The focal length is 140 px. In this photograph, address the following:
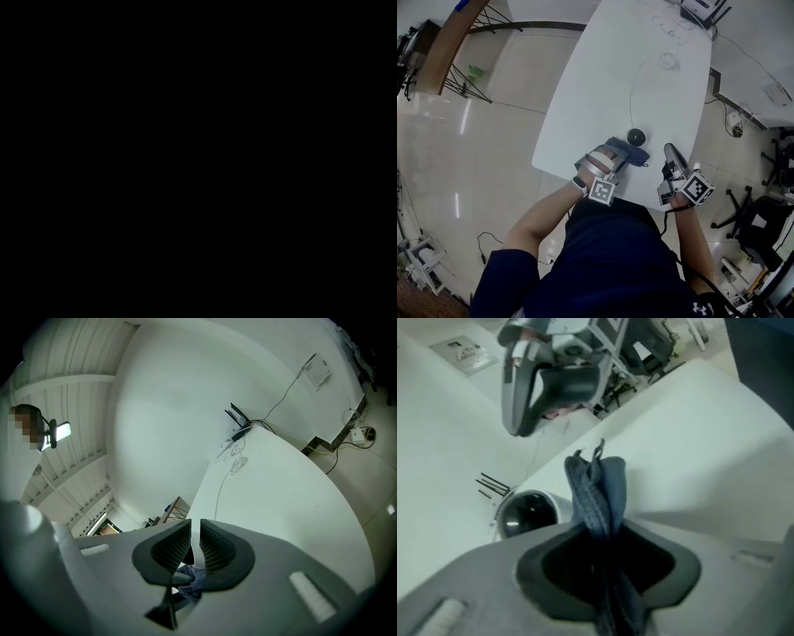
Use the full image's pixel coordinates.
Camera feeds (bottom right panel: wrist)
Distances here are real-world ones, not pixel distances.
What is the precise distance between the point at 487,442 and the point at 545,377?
3.581ft

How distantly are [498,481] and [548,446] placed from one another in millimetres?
502

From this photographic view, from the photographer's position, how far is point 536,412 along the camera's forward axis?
0.418 feet

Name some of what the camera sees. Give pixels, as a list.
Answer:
- cloth (598, 489)

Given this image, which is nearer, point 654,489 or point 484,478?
point 654,489

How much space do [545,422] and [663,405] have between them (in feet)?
0.523

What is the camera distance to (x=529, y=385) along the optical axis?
0.108 m

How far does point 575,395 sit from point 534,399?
0.043 metres

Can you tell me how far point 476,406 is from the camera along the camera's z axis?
73.5 cm

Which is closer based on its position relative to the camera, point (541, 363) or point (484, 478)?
point (541, 363)

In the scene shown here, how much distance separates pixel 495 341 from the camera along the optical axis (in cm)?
84.7

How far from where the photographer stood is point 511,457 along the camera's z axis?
983mm

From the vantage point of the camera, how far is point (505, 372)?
3.85 inches

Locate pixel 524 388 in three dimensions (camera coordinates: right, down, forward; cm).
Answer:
(-7.2, -8.5, 10.7)

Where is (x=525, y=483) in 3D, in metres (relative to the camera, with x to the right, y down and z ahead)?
(-0.293, 0.037, 0.544)

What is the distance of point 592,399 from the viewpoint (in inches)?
5.36

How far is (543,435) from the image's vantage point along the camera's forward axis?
3.499ft

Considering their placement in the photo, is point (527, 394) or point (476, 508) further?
point (476, 508)
